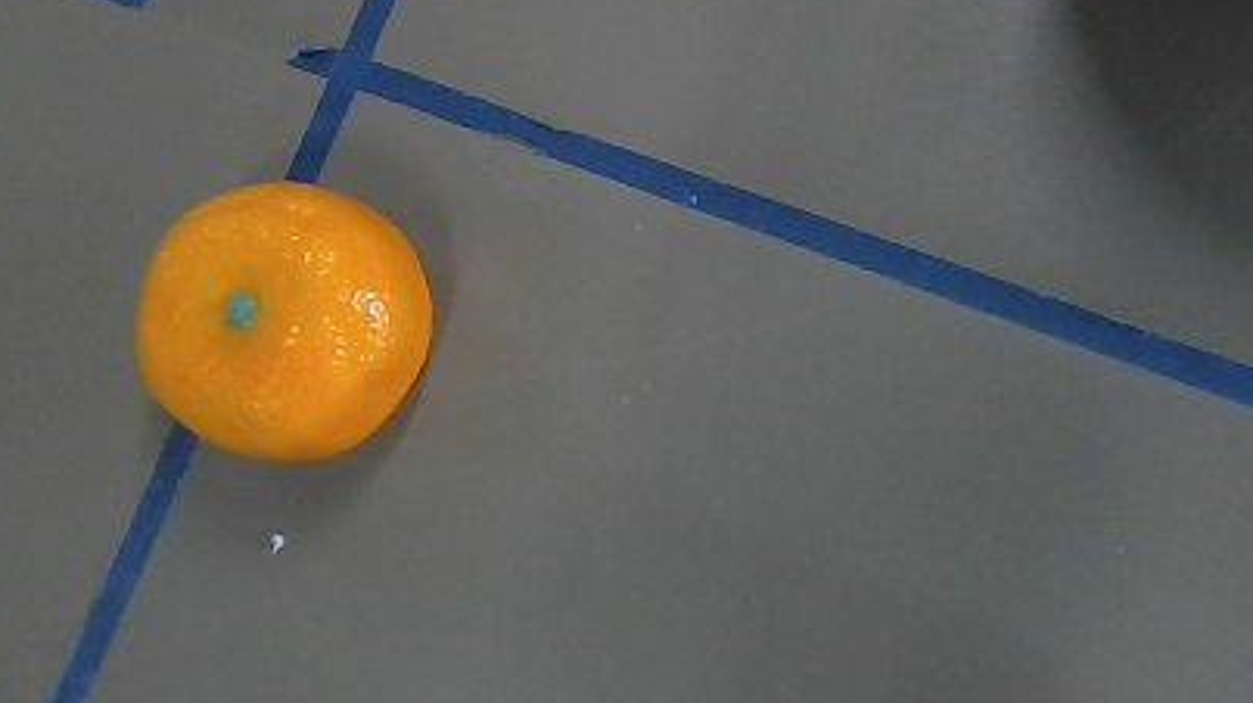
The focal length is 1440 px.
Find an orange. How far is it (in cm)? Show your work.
Location: (281, 340)
Edge pixels: (138, 320), (430, 320)
Size in the image = 430 − 138 = 292 px
Actual size ≈ 7.3 cm
Distance from the camera = focal length × actual size / size in the image = 1440 × 7.3 / 292 = 36.0 cm
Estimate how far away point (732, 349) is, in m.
0.395
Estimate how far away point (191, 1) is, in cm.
44.2
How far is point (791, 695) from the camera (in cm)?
37.4
